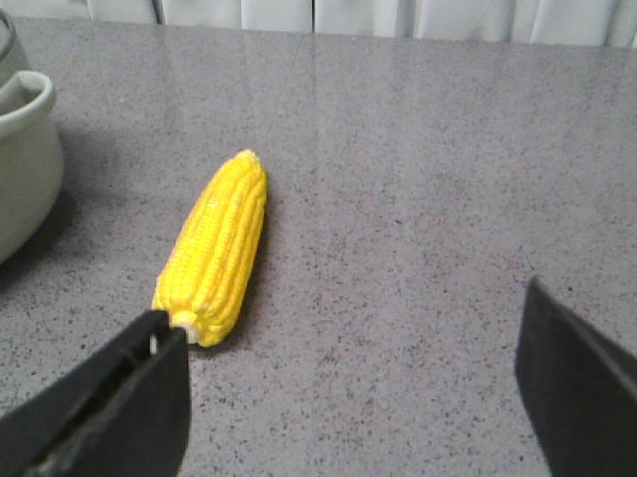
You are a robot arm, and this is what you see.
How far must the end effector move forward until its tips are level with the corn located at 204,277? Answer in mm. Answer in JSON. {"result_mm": 195}
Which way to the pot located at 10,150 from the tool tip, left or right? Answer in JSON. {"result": "left"}
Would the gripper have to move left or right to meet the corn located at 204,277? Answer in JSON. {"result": "left"}
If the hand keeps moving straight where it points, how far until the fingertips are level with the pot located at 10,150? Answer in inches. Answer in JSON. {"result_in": 9.4}
